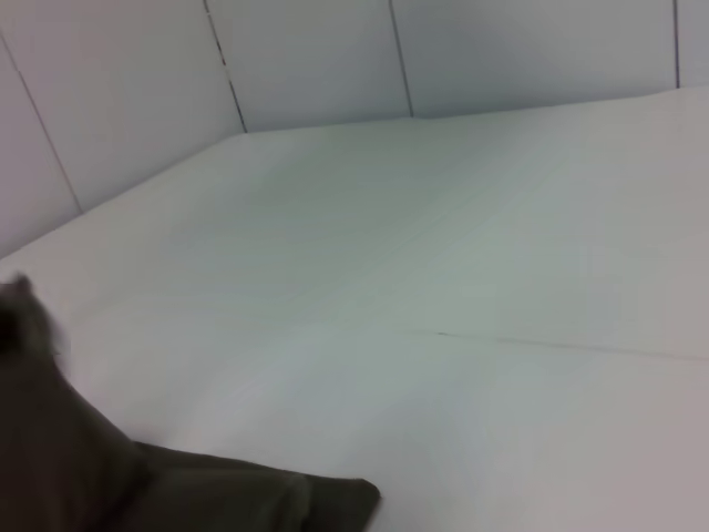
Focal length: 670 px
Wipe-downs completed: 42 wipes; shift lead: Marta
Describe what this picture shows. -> A mostly bare white surface stretches toward pale grey panels with dark seams, with a dark brownish item in the lower left corner.
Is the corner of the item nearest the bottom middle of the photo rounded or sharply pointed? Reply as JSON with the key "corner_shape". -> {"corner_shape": "rounded"}
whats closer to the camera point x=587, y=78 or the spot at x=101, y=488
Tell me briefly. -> Looks like the spot at x=101, y=488.
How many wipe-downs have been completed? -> 42 wipes have been completed.
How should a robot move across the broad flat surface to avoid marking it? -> Keep hard or sharp parts lifted clear of it instead of dragging them across.
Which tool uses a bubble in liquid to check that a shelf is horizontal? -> A spirit level
